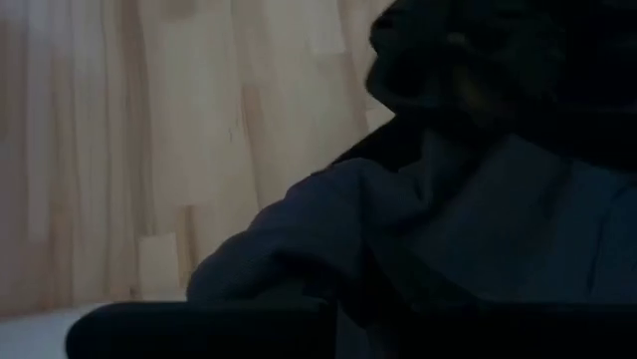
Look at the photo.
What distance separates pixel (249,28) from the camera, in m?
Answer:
0.399 meters
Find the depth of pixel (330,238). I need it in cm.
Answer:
8.9 centimeters
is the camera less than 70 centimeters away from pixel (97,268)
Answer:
Yes
